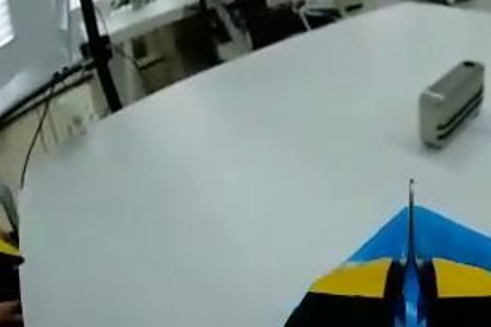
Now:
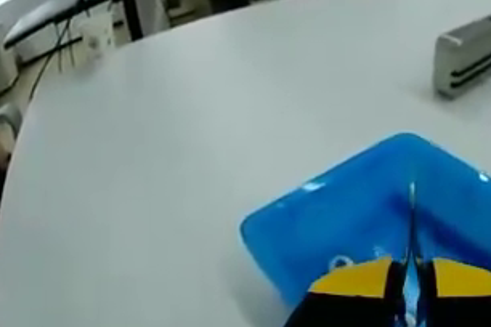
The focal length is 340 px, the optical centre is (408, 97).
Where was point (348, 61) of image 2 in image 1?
[334, 120]
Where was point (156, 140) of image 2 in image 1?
[164, 227]
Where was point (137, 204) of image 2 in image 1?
[165, 297]
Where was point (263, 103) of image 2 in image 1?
[261, 177]
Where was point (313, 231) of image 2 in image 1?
hidden
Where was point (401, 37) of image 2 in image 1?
[379, 86]
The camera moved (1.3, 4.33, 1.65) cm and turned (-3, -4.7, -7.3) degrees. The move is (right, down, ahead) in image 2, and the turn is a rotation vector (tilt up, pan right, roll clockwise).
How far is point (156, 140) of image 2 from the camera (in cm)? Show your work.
Match in image 1: (164, 227)
Lens distortion: too large to triangulate
Depth ≈ 26.4 cm
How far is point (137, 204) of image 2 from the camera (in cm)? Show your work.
Match in image 1: (165, 297)
Lens distortion: too large to triangulate
Depth ≈ 19.5 cm
